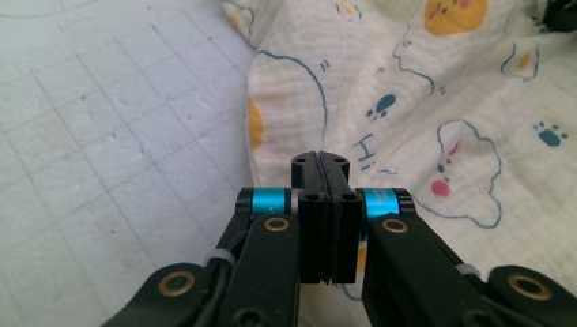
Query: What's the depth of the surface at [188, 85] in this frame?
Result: 143 millimeters
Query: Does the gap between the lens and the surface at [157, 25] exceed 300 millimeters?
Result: No
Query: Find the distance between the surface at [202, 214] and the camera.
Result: 117 millimeters
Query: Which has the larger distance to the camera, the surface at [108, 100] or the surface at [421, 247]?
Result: The surface at [108, 100]
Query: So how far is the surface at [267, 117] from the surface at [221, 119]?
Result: 27 millimeters
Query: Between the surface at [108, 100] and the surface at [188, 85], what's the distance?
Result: 36 millimeters
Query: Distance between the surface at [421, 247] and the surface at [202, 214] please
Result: 83 millimeters
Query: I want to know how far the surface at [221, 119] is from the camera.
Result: 137 millimeters
